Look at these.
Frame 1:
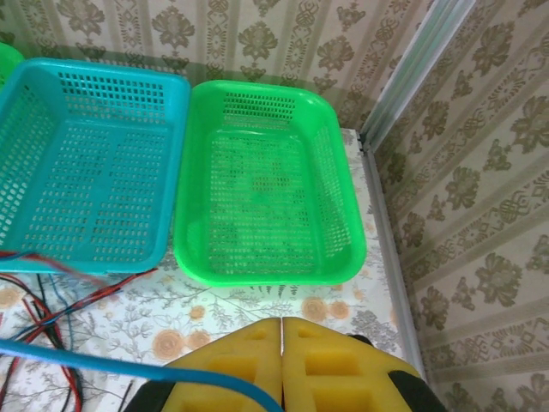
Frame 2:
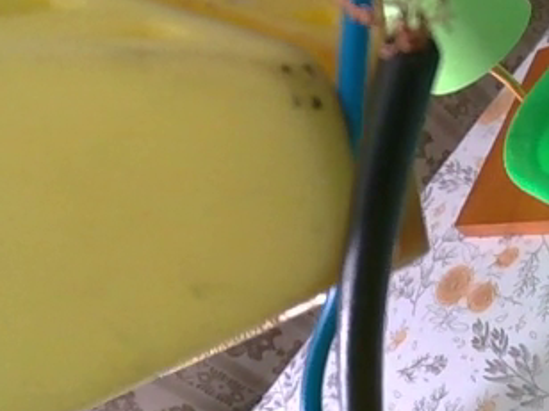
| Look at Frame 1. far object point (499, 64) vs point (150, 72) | point (150, 72) |
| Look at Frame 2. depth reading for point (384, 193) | 0.041 metres |
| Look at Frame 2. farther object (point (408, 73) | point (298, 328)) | point (298, 328) |
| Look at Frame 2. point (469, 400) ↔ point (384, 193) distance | 0.489 metres |
